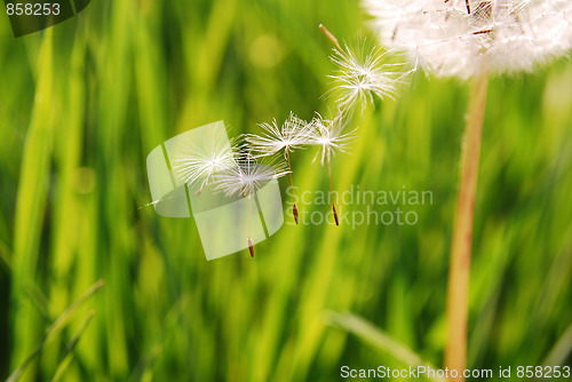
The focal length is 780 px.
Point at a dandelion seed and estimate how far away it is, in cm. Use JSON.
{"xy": [331, 144], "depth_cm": 12.0}
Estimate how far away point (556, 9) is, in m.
0.121
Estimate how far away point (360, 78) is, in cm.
12.6
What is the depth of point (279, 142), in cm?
12.1
